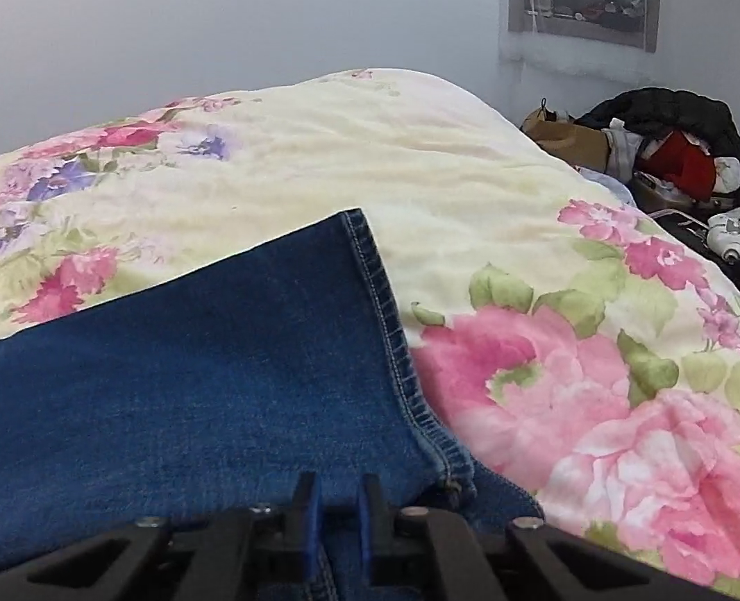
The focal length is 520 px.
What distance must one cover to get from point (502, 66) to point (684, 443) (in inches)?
79.13

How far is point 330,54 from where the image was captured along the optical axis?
1.721 metres

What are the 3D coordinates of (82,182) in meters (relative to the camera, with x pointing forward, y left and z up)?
(0.520, 0.325, 0.144)

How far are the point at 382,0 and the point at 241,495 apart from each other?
188.9cm

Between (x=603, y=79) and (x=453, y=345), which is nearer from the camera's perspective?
(x=453, y=345)

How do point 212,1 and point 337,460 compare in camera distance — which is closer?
point 337,460

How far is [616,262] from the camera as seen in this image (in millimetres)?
313

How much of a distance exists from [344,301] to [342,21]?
1727mm

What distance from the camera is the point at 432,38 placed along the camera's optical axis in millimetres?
1776

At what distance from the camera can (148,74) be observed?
159.0cm

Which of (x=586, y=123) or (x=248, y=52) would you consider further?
(x=586, y=123)

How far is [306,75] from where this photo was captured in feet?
5.729

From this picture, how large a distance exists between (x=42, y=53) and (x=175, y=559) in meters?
1.989

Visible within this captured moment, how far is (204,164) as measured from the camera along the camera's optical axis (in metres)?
0.528

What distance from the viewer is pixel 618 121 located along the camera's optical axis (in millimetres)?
1831

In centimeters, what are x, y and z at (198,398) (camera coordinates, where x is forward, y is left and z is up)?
(20.5, 7.1, -4.0)

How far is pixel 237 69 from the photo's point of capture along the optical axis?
167.1 centimetres
